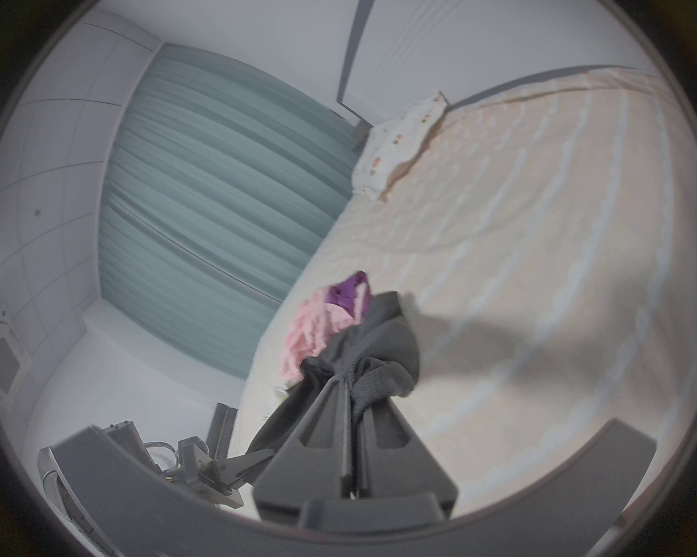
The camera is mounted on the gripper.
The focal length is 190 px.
camera depth of the spot at pixel (448, 145) - 40.6 centimeters
camera depth of the spot at pixel (471, 229) - 24.7 centimeters
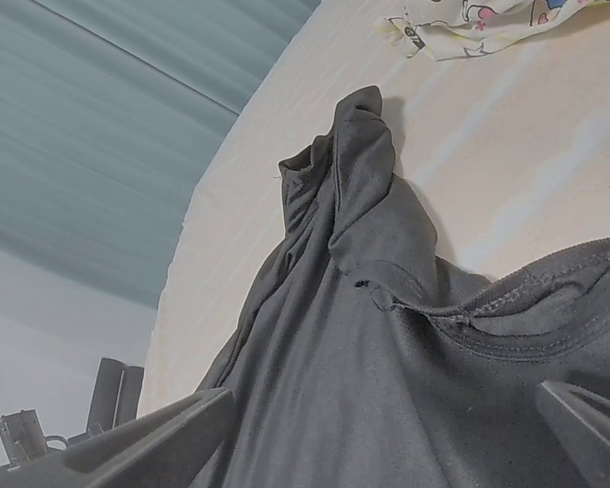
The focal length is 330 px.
camera depth of the spot at pixel (123, 11) - 119.4 centimeters
camera depth of the spot at pixel (193, 100) - 150.3 centimeters
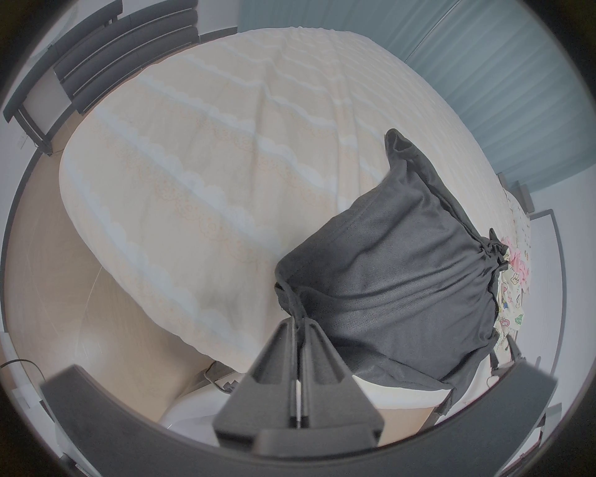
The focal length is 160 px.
camera depth of the spot at pixel (263, 224) - 12.7 centimeters
camera depth of the spot at pixel (223, 354) - 10.5 centimeters
